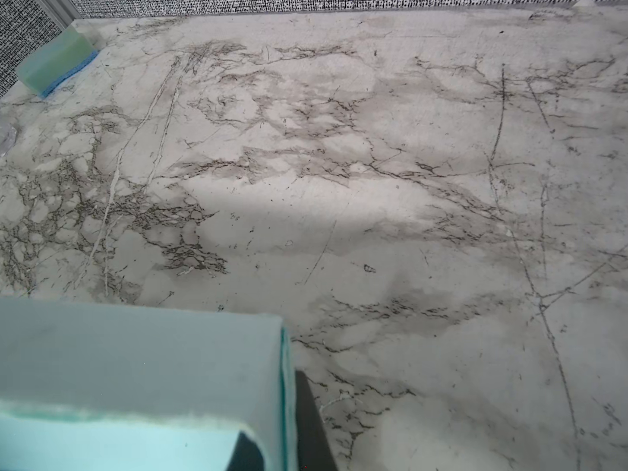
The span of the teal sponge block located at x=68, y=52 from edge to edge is 0.060 meters.
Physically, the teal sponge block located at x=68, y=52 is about 0.111 meters in length.
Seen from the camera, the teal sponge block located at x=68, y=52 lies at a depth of 0.440 meters.
